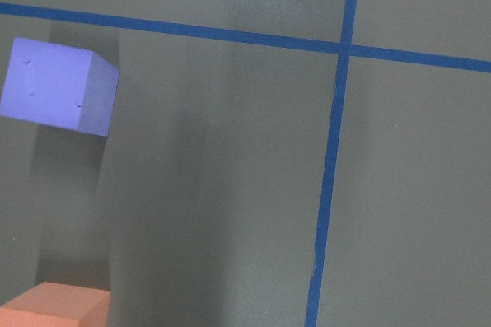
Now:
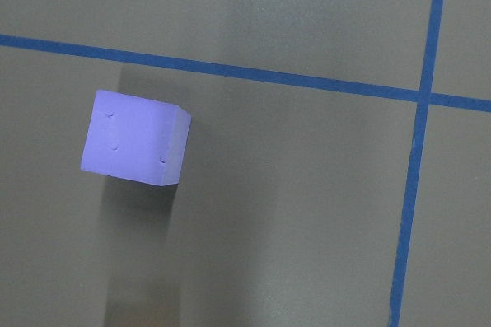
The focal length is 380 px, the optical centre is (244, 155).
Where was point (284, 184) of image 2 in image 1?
[211, 135]
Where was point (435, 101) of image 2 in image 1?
[356, 53]
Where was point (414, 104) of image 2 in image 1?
[336, 56]
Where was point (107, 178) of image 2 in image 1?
[37, 133]
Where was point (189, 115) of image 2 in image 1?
[116, 69]
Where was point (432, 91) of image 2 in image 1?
[353, 43]
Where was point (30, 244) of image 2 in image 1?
out of view
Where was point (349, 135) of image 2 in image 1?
[273, 87]
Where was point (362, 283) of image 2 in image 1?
[287, 230]
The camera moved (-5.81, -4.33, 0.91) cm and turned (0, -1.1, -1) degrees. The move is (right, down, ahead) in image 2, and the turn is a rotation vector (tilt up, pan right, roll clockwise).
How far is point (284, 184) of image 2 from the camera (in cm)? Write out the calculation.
Same point in image 1: (211, 135)
Lens distortion: small
Corrected for the turn = (211, 135) rotated by (0, 1.1, 1) degrees = (219, 135)
Parallax in x = 219 - 284 = -65 px
Pixels from centre = 219 - 244 = -25 px
Depth = (focal length × move right - pixels from centre × move ahead) / parallax = (380 × (-5.81) - (-25) × 0.91) / (-65) = (-2207.8 - (-22.75)) / (-65) = -2185.05 / (-65) = 33.6 cm
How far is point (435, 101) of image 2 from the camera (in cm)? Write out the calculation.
Same point in image 1: (356, 53)
Lens distortion: small
Corrected for the turn = (356, 53) rotated by (0, 1.1, 1) degrees = (366, 54)
Parallax in x = 366 - 435 = -69 px
Pixels from centre = 366 - 244 = 122 px
Depth = (focal length × move right - pixels from centre × move ahead) / parallax = (380 × (-5.81) - 122 × 0.91) / (-69) = (-2207.8 - 111.02) / (-69) = -2318.82 / (-69) = 33.6 cm
